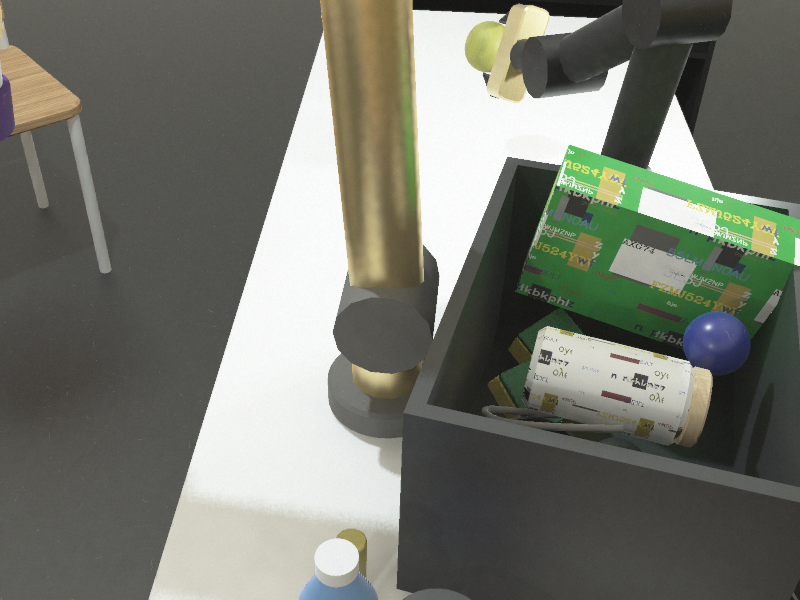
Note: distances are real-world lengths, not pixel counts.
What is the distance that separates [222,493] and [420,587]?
22.0 centimetres

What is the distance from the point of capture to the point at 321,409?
38.75 inches

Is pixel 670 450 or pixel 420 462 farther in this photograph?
pixel 670 450

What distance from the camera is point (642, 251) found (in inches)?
34.55

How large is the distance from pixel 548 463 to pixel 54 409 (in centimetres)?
152.0

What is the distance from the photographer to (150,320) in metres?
2.167

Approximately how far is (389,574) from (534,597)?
13.5 cm

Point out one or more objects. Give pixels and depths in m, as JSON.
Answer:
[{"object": "ball", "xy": [716, 343], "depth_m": 0.788}, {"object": "jar", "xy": [617, 387], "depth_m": 0.771}]

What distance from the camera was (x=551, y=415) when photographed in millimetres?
830

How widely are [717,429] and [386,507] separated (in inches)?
14.37

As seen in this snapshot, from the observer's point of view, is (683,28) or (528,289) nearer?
(683,28)

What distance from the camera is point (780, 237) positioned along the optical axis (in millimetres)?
853

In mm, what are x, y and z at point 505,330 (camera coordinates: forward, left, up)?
(1091, -125, -36)

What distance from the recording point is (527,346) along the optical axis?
0.965 meters

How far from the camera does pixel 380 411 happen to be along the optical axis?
0.935 metres

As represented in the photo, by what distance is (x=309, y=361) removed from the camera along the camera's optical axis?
1044mm

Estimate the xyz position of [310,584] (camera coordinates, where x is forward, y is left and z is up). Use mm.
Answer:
(641, 62, -199)

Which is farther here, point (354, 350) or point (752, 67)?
point (752, 67)
